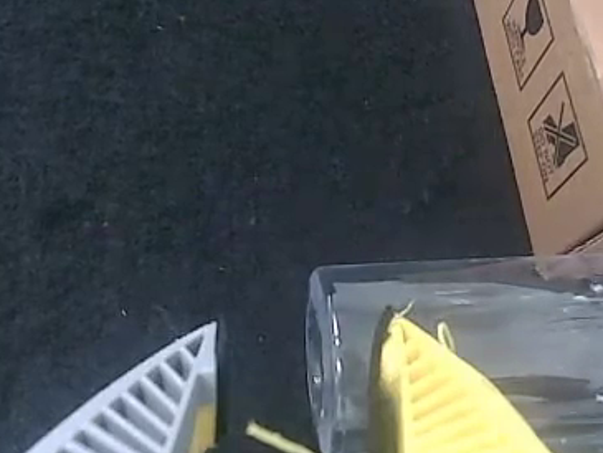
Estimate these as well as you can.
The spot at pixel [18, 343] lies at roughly 19 centimeters from the camera.
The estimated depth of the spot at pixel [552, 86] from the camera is 20 centimeters.
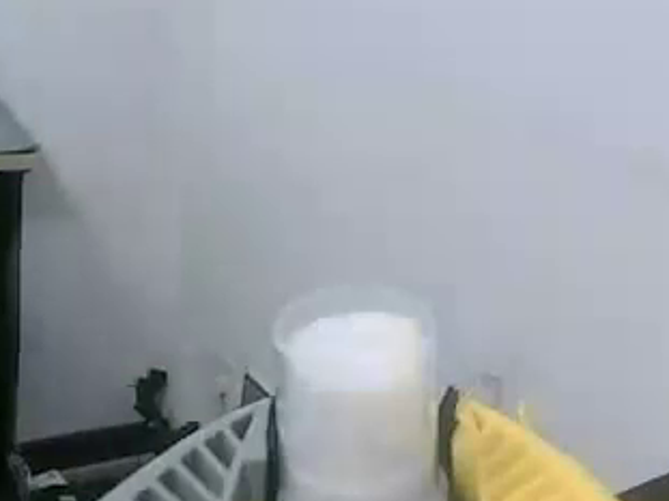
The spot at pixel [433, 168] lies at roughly 101 centimeters from the camera.
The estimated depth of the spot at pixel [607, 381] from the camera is 83 centimeters.
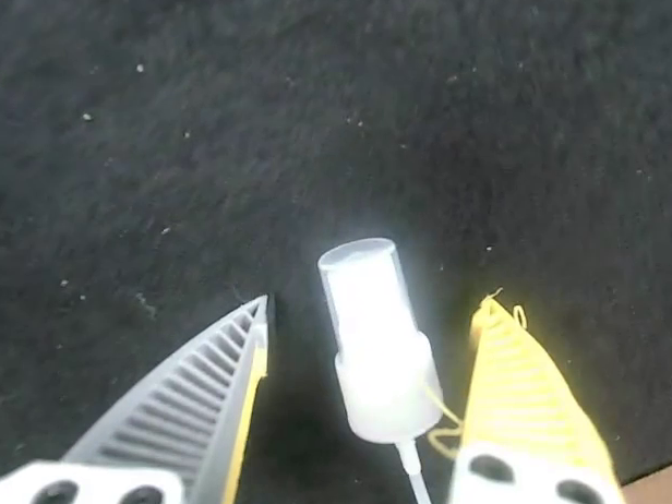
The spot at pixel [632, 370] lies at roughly 15 centimeters from the camera.
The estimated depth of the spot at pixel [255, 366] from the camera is 11 centimeters.
